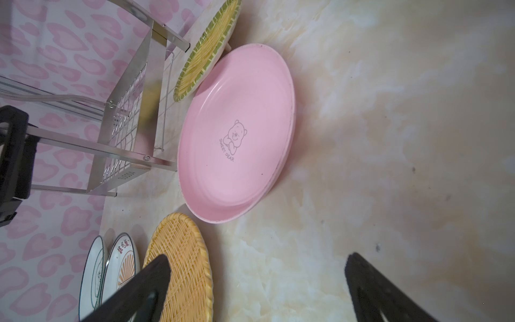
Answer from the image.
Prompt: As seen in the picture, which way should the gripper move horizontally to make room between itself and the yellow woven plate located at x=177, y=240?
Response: right

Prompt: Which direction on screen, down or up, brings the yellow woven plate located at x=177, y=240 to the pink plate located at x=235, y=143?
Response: up

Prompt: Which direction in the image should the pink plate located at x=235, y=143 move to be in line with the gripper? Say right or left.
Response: right

